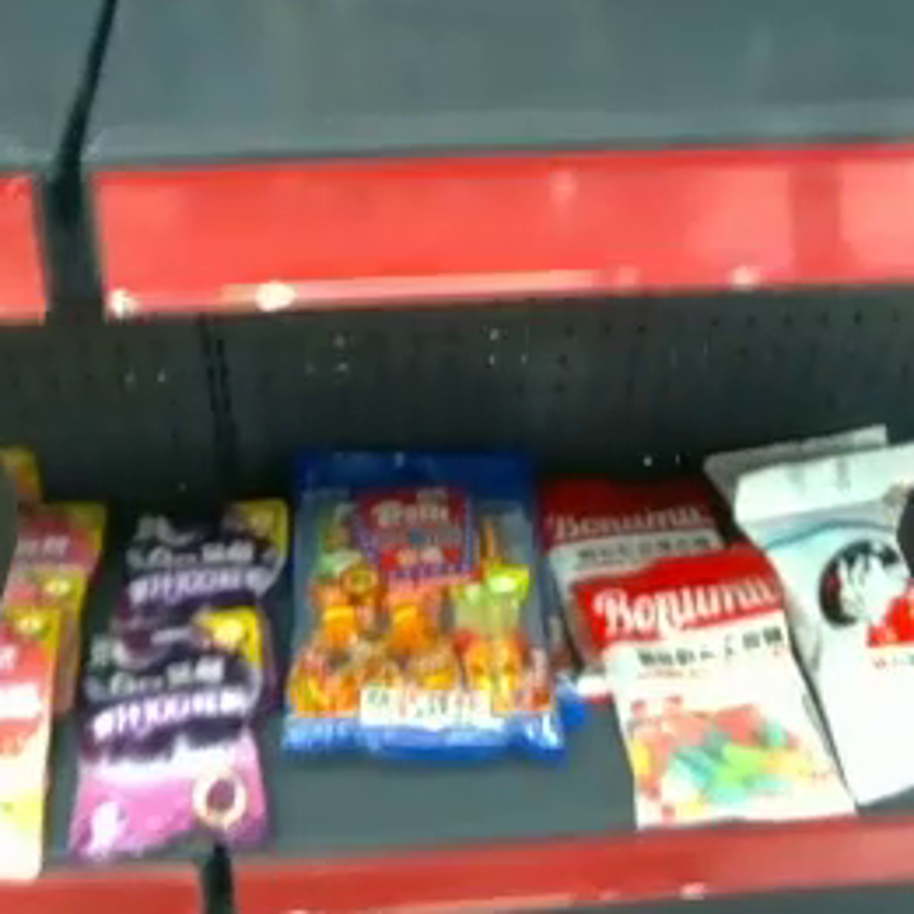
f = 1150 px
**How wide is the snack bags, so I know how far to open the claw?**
Roughly 15.5 centimeters.

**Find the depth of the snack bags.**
Roughly 71.3 centimeters.

